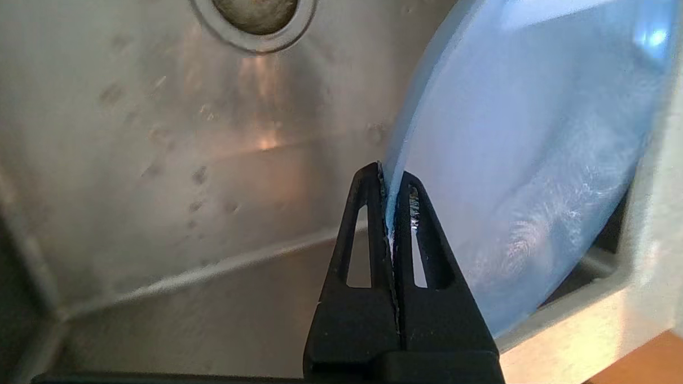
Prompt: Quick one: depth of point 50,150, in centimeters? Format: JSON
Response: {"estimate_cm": 31}

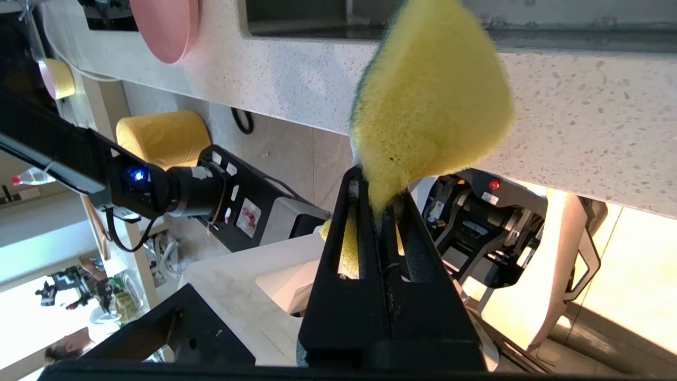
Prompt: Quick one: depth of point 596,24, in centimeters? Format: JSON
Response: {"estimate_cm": 37}

